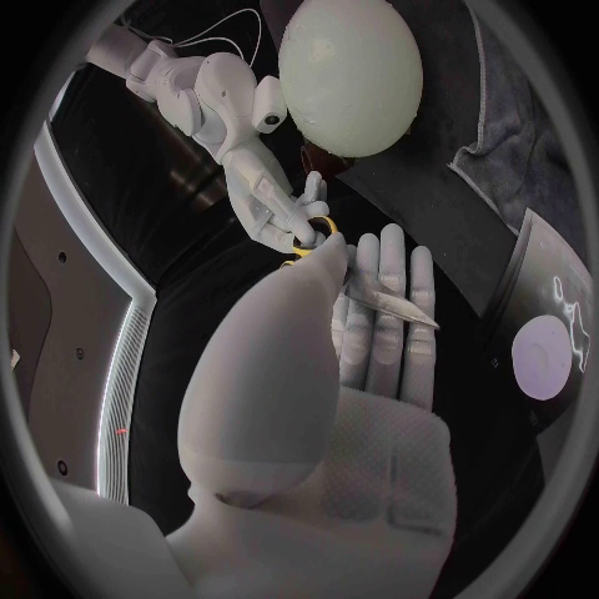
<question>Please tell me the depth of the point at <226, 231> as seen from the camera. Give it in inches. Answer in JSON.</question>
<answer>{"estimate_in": 43.9}</answer>
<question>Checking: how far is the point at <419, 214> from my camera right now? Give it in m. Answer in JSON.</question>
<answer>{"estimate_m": 0.229}</answer>
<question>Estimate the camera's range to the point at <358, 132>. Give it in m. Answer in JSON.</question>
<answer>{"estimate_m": 0.133}</answer>
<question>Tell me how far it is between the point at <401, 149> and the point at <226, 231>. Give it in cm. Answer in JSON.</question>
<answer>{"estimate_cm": 116.2}</answer>
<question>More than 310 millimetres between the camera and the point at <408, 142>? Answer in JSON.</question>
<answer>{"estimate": false}</answer>
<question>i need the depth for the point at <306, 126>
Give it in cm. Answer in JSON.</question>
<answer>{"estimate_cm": 14.3}</answer>
